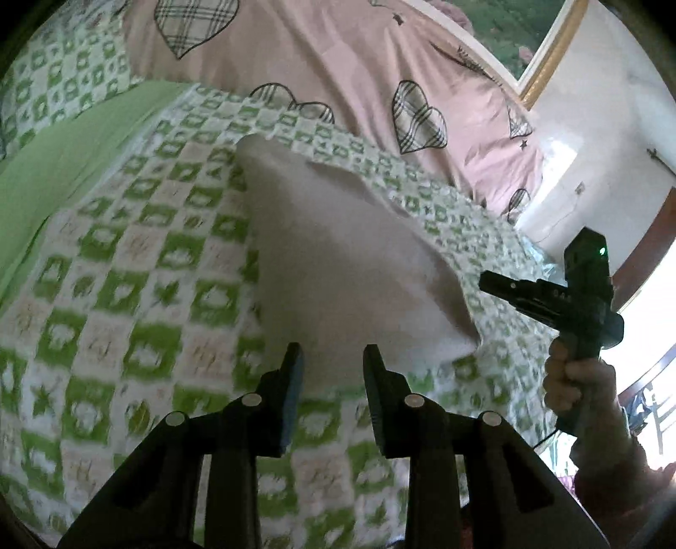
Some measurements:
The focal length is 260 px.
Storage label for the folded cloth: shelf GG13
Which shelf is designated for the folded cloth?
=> Shelf GG13
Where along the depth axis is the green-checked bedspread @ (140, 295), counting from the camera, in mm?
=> 167
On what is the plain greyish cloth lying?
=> The greyish cloth is lying on a green and white checked bedspread.
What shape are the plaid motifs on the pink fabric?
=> Heart-shaped
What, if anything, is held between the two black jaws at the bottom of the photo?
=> Nothing is held between the open jaws.
